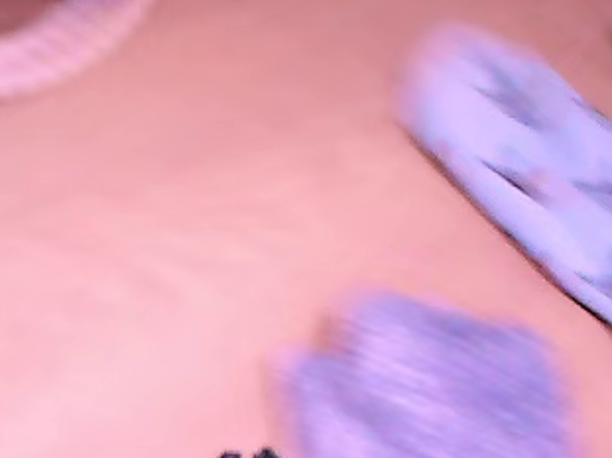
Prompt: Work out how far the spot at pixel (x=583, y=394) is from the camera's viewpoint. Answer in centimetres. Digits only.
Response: 34.3

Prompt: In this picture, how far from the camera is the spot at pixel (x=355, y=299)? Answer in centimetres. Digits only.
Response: 36.0

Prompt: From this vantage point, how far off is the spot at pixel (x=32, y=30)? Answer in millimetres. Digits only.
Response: 421

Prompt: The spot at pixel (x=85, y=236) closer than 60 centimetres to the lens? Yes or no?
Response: yes

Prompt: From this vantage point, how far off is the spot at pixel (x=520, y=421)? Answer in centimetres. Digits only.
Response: 33.1

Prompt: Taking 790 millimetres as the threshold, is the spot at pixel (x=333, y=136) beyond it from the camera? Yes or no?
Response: no

